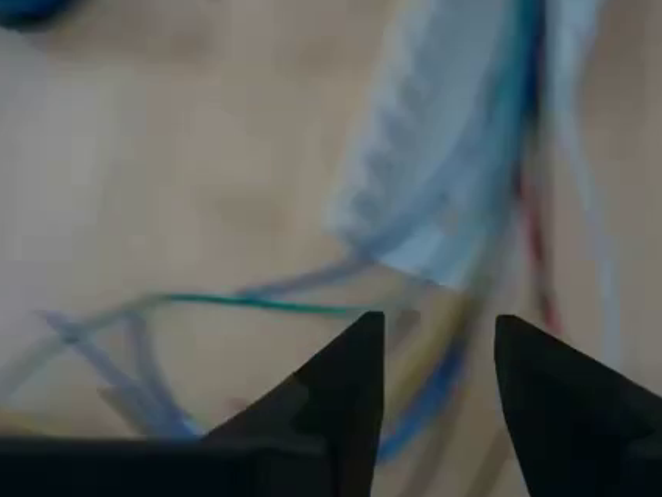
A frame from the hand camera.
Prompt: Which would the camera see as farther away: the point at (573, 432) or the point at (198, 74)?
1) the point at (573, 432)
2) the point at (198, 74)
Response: 2

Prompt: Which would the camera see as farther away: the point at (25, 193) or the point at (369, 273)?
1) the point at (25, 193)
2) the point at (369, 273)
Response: 1

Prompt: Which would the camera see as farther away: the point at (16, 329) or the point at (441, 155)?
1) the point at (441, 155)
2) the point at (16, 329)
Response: 2

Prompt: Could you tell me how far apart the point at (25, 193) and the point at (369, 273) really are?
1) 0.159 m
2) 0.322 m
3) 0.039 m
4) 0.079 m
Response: 1

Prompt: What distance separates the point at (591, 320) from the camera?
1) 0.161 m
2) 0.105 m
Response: 1

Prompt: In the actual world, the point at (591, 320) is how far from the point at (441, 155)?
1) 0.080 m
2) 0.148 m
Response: 1

